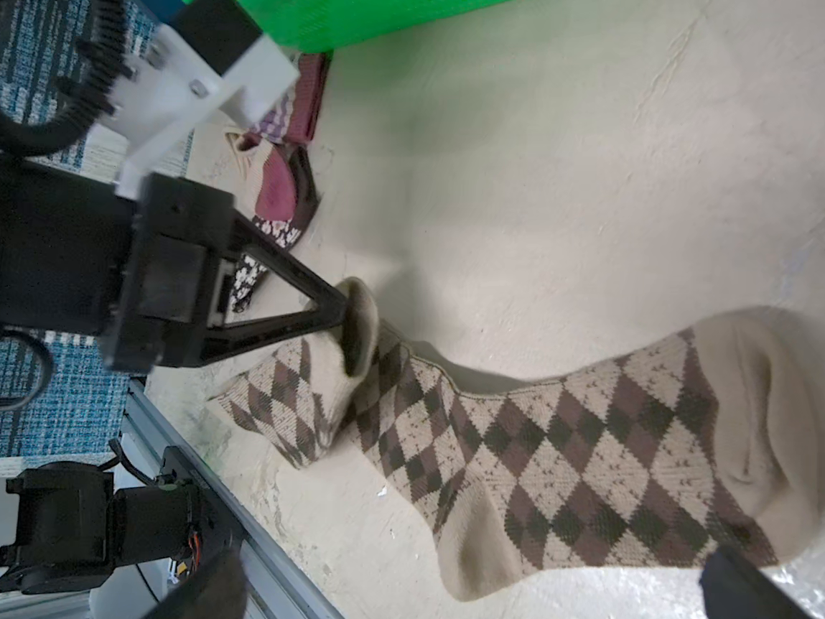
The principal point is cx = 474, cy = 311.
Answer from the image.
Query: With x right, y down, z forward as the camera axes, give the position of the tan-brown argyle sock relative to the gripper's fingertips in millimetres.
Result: (68, 7, 102)
